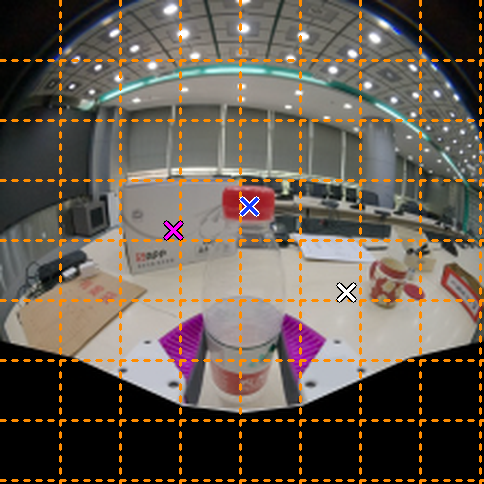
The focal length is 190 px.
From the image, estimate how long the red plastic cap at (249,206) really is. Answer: About 0.028 m, I think.
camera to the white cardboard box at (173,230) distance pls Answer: Its depth is about 0.443 m.
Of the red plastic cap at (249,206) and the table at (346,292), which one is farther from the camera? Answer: The table lies farther out.
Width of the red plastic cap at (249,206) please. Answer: Close to 0.019 m.
